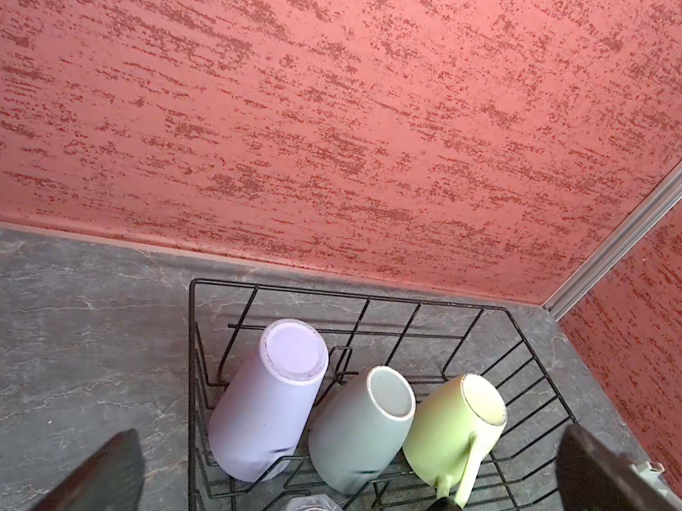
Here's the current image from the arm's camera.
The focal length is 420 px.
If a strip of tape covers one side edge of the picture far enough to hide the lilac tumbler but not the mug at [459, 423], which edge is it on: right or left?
left

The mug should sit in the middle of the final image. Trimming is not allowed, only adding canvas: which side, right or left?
right

